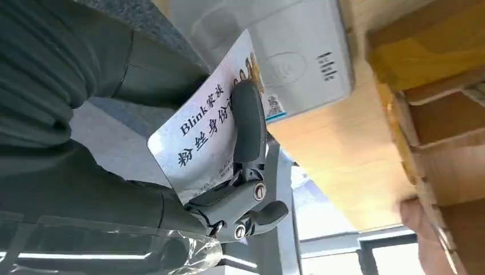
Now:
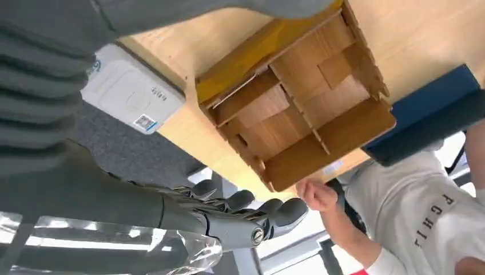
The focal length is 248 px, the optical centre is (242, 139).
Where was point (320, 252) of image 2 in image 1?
[358, 251]
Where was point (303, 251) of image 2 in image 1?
[341, 246]
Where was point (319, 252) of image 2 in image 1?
[356, 251]
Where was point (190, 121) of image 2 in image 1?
[317, 110]
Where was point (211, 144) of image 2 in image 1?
[329, 149]
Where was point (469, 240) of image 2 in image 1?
out of view
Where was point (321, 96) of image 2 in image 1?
out of view
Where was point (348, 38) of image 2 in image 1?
out of view
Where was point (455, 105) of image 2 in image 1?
out of view
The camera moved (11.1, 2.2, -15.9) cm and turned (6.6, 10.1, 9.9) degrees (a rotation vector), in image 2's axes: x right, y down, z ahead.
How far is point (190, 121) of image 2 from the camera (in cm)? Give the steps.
Same point in image 1: (317, 110)
Lens distortion: small
Corrected for the turn = (317, 110) rotated by (-6.6, -10.1, -9.9) degrees = (268, 131)
Shift in x = 268 - 190 = 78 px
Pixels from centre = 268 - 242 = 26 px
Depth = (focal length * move right - pixels from centre * move ahead) / shift = (248 * 11.1 - 26 * (-15.9)) / 78 = (2752.8 - (-413.4)) / 78 = 3166.2 / 78 = 40.6 cm
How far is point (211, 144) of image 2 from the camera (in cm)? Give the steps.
Same point in image 1: (329, 149)
Lens distortion: small
Corrected for the turn = (329, 149) rotated by (-6.6, -10.1, -9.9) degrees = (286, 166)
Shift in x = 286 - 211 = 75 px
Pixels from centre = 286 - 242 = 44 px
Depth = (focal length * move right - pixels from centre * move ahead) / shift = (248 * 11.1 - 44 * (-15.9)) / 75 = (2752.8 - (-699.6)) / 75 = 3452.4 / 75 = 46.0 cm
